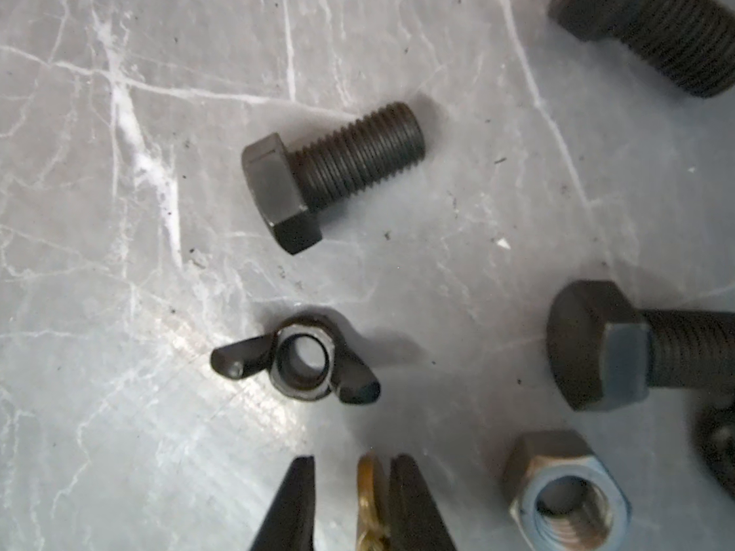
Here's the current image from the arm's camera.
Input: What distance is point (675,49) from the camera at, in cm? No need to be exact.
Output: 9 cm
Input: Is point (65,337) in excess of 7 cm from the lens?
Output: Yes
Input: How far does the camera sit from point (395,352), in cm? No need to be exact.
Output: 12 cm
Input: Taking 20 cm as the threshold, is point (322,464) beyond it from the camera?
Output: No
